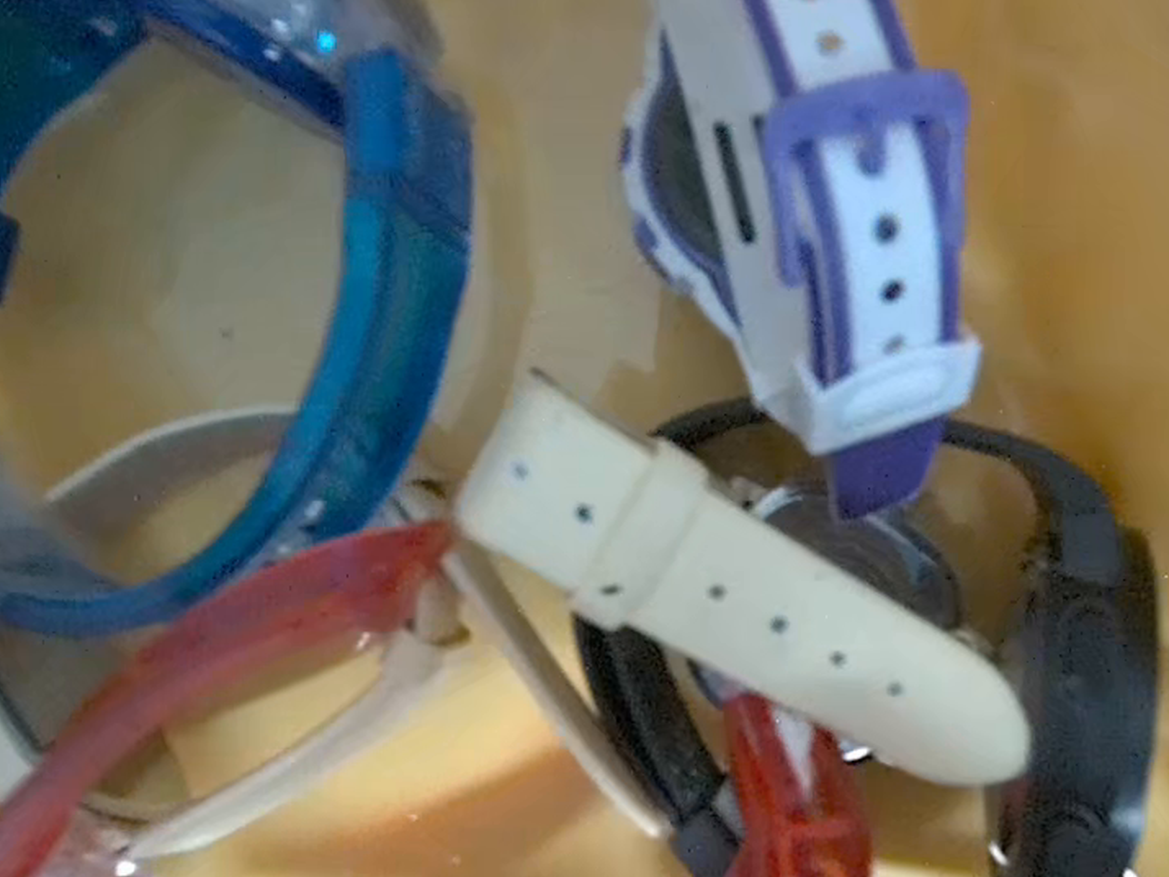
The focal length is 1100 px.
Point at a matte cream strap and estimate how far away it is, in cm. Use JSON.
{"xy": [754, 591], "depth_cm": 10.3}
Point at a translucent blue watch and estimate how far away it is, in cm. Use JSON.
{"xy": [211, 215], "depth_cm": 14.2}
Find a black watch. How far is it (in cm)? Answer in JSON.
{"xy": [1081, 674], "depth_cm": 11.5}
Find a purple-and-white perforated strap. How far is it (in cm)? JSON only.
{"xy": [824, 131], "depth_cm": 9.8}
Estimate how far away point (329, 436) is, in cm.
11.2
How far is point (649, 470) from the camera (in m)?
0.10
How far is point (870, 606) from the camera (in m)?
0.11
